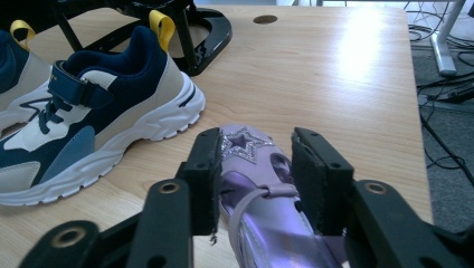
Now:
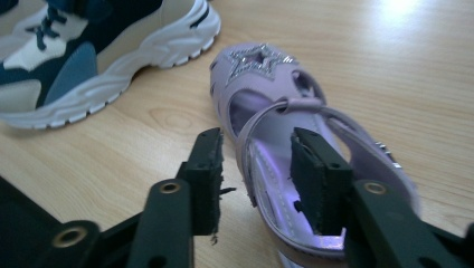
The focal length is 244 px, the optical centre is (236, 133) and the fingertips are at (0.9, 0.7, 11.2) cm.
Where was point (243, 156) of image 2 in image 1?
[235, 237]
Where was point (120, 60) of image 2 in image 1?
[115, 137]
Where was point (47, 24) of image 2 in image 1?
[52, 110]
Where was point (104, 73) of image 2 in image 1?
[100, 149]
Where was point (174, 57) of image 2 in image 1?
[165, 131]
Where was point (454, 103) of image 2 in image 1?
[400, 171]
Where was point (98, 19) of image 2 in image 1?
[100, 106]
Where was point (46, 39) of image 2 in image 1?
[50, 124]
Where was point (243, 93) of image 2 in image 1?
[231, 175]
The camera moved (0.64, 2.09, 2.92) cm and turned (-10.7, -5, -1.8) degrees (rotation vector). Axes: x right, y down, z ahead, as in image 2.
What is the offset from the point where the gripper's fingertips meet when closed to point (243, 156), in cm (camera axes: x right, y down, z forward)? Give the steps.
In image 1: (235, 237)
Lens distortion: small
With the camera's turn undone = (235, 237) rotated by (10.7, 5, 1.8) degrees = (253, 187)
Disparity in y = 187 - 156 = 31 px
Pixels from centre = 187 - 133 = 54 px
Depth = (focal length * move down - pixels from centre * move ahead) / disparity = (244 * 2.09 - 54 * 2.92) / 31 = (509.96 - 157.68) / 31 = 352.28 / 31 = 11.4 cm
Right of the camera = (x - centre x) * depth / focal length = (243 - 236) * 11.4 / 244 = 0.3 cm
Down from the camera = (y - centre y) * depth / focal length = (156 - 133) * 11.4 / 244 = 1.1 cm
Offset = (right, down, depth) - fingertips = (0.3, 1.1, 11.4) - (0.9, 0.7, 11.2) = (-0.6, 0.4, 0.2) cm
Between the fingers? yes
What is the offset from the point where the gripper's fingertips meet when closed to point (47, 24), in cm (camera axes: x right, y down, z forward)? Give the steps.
In image 1: (52, 110)
Lens distortion: small
With the camera's turn undone = (52, 110) rotated by (10.7, 5, 1.8) degrees = (79, 60)
Disparity in y = 60 - 24 = 36 px
Pixels from centre = 60 - 133 = -73 px
Depth = (focal length * move down - pixels from centre * move ahead) / disparity = (244 * 2.09 - (-73) * 2.92) / 36 = (509.96 - (-213.16)) / 36 = 723.12 / 36 = 20.1 cm
Right of the camera ≈ -15.7 cm
Down from the camera ≈ -9.1 cm
Offset = (right, down, depth) - fingertips = (-15.7, -9.1, 20.1) - (0.9, 0.7, 11.2) = (-16.6, -9.8, 8.9) cm
Between the fingers? no
